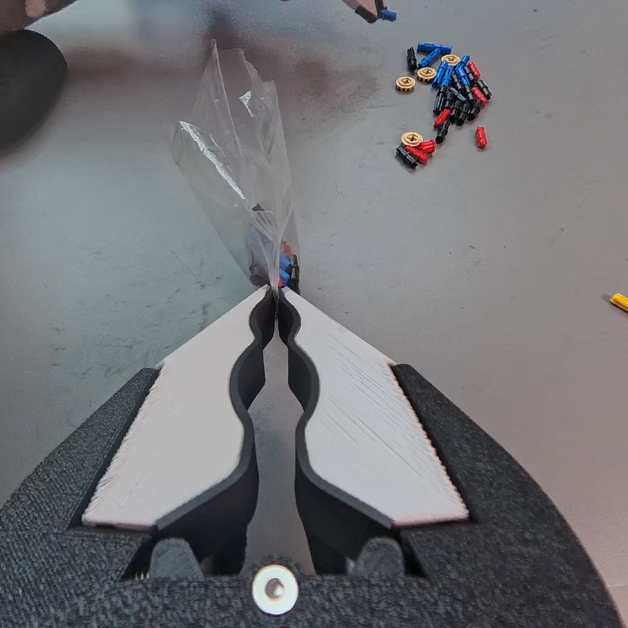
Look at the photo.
Need the farther of point <320, 572> and point <390, 420> from the camera. Answer in a sentence.
Point <320, 572> is deeper.
Tell me the distance from the camera to point <552, 286>. A rough figure will do. Tell me briefly.
Depth: 21 cm.
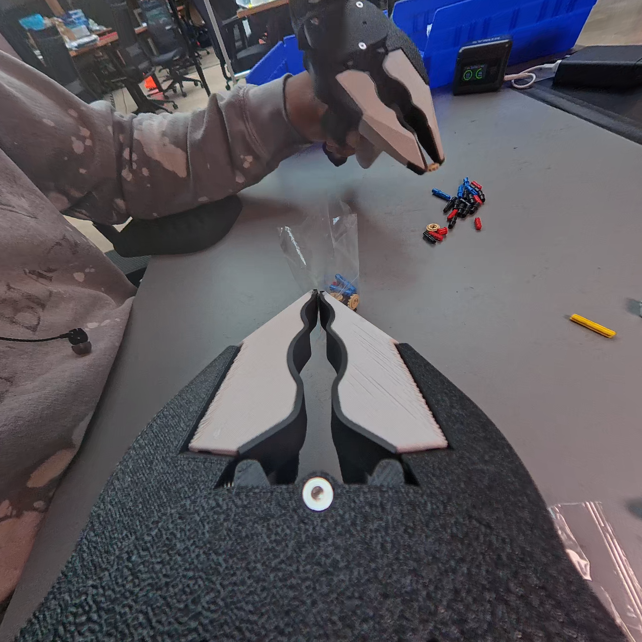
Need the farther of point <338, 129> and point <586, 74> from the camera. Answer in a sentence.
Point <586, 74> is deeper.
Tell me the distance from the camera to point <64, 13>. A rough figure will do. Tell me briefly.
Depth: 330 cm.
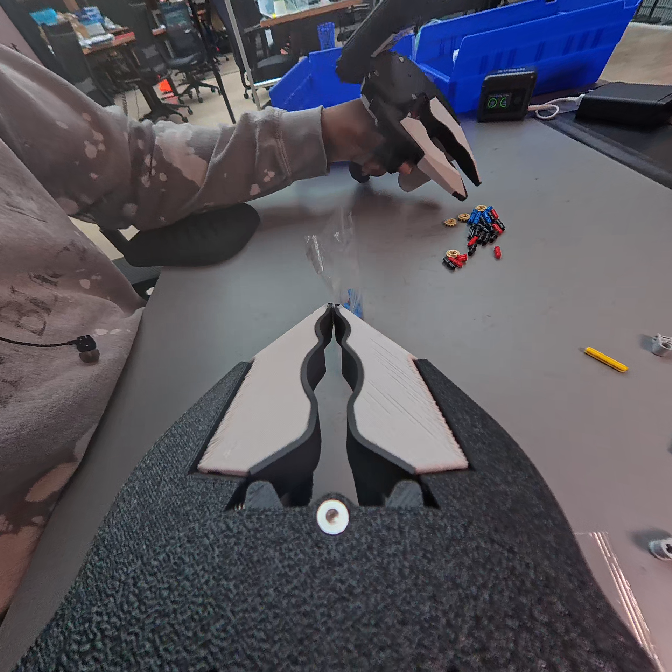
Need the farther of point <602, 419> and point <486, 623> from the camera. Answer in a sentence.
Point <602, 419> is deeper.
Tell me the distance from the camera to point <61, 534>. A rough figure will do. Tell me briefly.
Depth: 18 cm.
